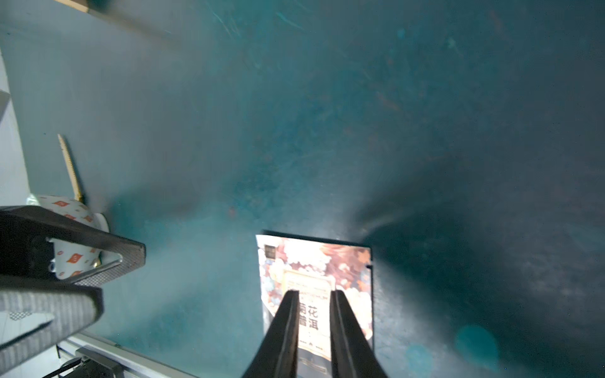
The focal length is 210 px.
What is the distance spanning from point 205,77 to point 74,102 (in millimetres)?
282

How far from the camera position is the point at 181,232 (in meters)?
0.20

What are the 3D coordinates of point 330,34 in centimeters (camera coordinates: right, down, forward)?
(1.1, -7.6, 11.6)

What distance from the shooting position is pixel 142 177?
0.22 m

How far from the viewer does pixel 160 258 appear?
0.721 ft

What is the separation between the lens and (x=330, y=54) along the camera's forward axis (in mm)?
117

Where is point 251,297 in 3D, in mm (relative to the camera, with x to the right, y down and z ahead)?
(-44, 80, 161)

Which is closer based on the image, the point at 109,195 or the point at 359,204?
the point at 359,204

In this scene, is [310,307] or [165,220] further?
[165,220]

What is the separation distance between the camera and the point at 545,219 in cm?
8.1

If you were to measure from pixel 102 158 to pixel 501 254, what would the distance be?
1.276 ft

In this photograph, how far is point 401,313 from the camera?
0.359 ft

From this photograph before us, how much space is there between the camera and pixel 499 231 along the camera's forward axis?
0.289ft

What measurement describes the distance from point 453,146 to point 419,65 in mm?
38

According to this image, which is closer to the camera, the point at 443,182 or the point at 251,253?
the point at 443,182

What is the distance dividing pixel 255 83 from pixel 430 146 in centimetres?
11.3

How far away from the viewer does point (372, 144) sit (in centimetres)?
11.0

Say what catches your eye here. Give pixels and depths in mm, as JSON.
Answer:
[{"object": "green tabletop", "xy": [229, 130], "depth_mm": 157}, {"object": "loose black-edged tea bag", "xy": [314, 261], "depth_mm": 129}]
